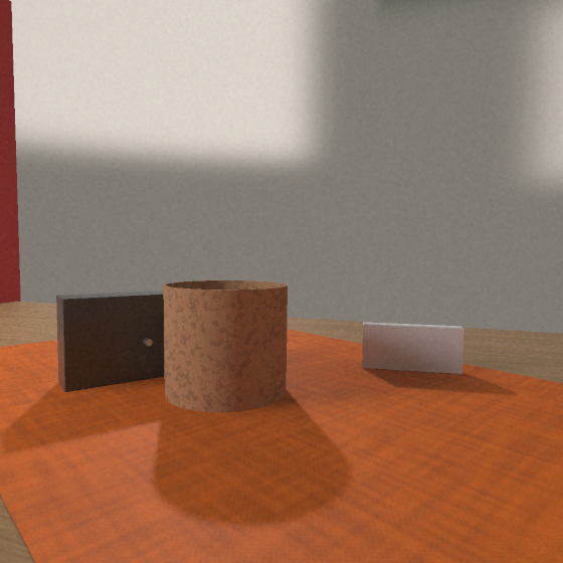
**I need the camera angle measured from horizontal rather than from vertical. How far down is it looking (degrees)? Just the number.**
4

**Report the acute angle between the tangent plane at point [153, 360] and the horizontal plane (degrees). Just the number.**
90

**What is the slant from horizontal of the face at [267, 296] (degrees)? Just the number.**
90

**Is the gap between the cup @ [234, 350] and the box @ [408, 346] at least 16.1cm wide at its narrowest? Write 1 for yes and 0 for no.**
0

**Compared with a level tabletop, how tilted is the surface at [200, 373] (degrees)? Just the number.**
90

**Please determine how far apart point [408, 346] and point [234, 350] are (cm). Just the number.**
17.3

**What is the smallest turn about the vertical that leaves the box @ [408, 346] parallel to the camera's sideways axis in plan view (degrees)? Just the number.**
12

